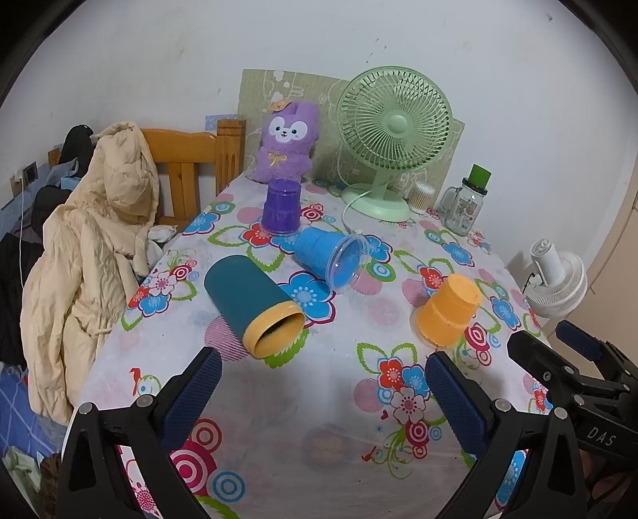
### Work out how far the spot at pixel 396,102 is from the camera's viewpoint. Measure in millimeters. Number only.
329

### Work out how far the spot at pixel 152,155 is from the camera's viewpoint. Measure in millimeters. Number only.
525

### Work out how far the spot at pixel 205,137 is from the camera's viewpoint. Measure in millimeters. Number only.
507

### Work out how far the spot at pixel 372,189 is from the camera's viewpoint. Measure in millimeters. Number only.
531

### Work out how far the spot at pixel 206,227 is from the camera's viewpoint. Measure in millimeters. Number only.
379

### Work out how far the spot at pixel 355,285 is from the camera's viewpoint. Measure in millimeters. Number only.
341

